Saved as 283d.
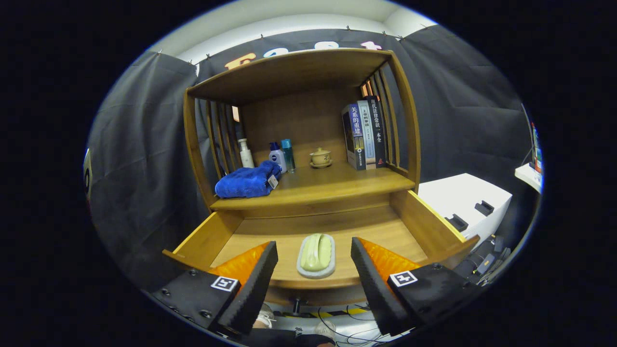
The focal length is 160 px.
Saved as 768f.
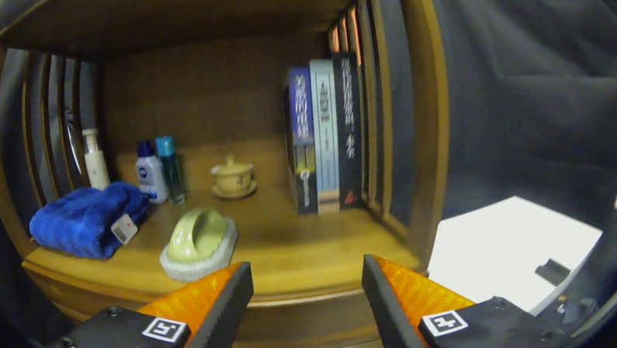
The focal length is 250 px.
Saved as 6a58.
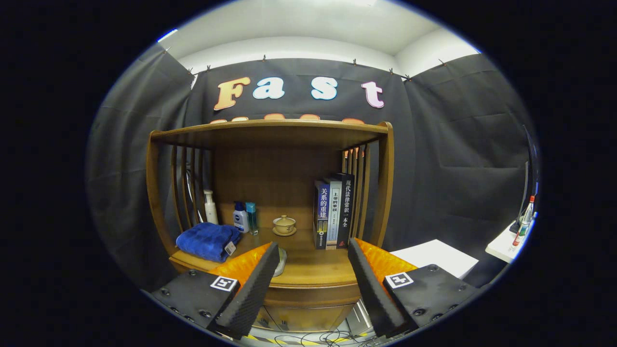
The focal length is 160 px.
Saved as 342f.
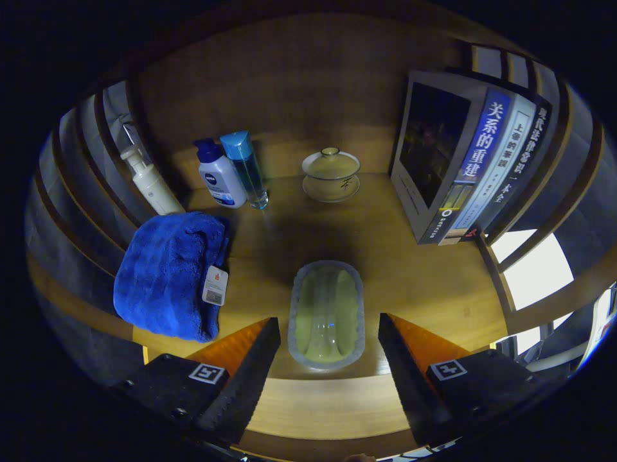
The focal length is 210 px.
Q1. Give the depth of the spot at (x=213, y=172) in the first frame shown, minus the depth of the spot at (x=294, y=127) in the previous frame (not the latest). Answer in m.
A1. 0.754 m

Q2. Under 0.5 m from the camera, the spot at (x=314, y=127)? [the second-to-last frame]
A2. Yep

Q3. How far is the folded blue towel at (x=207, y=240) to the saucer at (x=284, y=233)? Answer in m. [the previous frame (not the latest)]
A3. 0.292 m

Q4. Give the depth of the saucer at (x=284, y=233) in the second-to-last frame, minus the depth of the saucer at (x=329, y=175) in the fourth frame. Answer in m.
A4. 0.279 m

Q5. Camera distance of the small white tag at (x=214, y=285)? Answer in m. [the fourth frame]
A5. 0.232 m

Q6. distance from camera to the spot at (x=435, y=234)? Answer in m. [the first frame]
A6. 0.210 m

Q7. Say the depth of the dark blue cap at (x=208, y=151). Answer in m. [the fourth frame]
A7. 0.256 m

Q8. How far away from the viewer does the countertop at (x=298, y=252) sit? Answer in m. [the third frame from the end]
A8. 0.290 m

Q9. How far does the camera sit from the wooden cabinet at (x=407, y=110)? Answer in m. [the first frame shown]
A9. 0.286 m

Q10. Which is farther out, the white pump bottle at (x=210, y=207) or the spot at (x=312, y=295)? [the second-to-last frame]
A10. The white pump bottle at (x=210, y=207)

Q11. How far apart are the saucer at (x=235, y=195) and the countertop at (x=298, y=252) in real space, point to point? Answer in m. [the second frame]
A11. 0.235 m

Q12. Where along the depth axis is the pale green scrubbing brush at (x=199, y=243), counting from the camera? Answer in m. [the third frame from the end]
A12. 0.250 m

